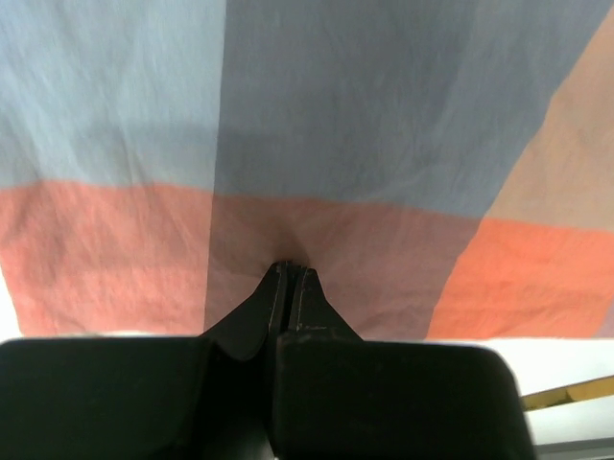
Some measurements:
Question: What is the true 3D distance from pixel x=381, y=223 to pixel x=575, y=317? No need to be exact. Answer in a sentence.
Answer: The distance from pixel x=381, y=223 to pixel x=575, y=317 is 139 mm.

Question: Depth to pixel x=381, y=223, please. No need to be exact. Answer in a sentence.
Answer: Pixel x=381, y=223 has a depth from the camera of 143 mm.

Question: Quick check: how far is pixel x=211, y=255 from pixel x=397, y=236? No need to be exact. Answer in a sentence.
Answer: The estimated distance from pixel x=397, y=236 to pixel x=211, y=255 is 72 mm.

